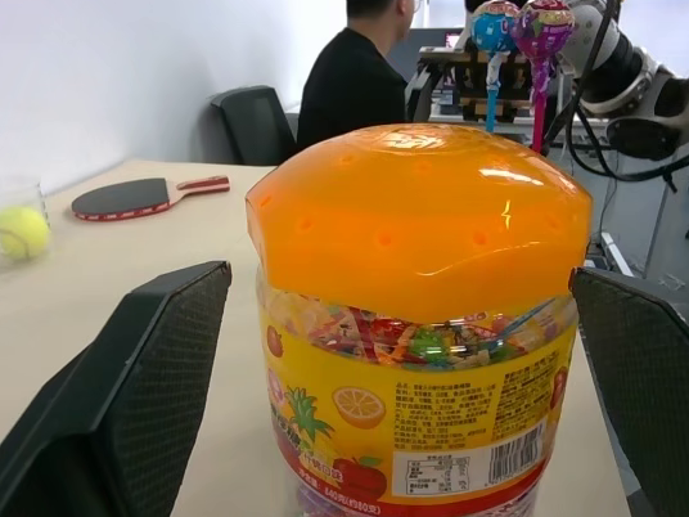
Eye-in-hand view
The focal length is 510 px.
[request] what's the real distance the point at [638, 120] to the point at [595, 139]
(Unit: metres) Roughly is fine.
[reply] approx. 0.04 metres
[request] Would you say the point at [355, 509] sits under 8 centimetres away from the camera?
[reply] no
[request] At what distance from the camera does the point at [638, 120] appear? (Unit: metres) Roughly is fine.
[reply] approx. 0.42 metres
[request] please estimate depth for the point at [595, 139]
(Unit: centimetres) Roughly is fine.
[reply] approx. 44 centimetres
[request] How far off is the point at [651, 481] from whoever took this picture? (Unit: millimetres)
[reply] approx. 72 millimetres
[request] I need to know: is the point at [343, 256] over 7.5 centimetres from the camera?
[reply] yes
